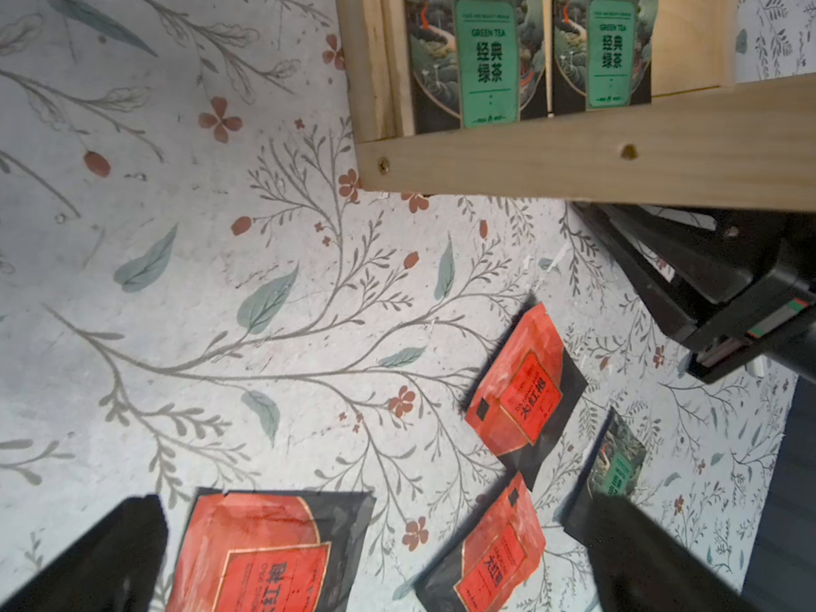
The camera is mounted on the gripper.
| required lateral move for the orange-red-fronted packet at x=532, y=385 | right |
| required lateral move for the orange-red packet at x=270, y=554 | left |
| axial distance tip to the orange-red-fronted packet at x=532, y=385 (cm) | 14.6 |
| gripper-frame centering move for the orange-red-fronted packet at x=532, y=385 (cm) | 9.7 right, then 9.3 down |
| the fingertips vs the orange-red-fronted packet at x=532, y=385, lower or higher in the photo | lower |
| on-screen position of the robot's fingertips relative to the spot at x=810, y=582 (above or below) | above |
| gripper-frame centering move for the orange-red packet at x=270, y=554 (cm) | 4.2 left, then 10.2 down |
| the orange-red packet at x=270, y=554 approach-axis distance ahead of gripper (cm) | 5.6 |
